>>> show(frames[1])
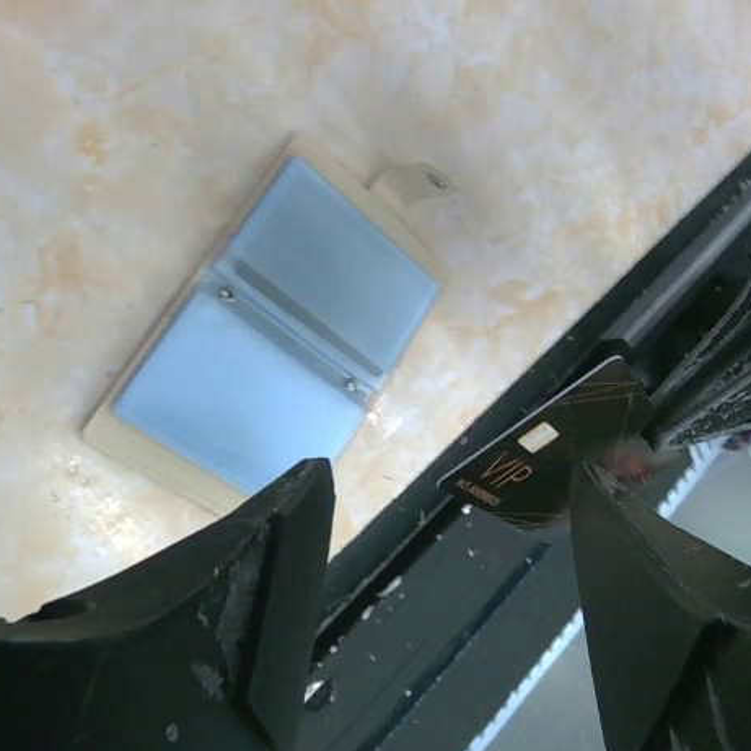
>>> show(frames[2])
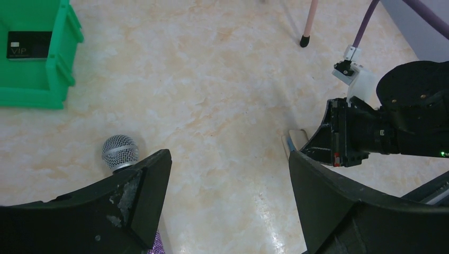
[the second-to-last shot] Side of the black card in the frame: right.
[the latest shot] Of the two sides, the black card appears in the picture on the left.
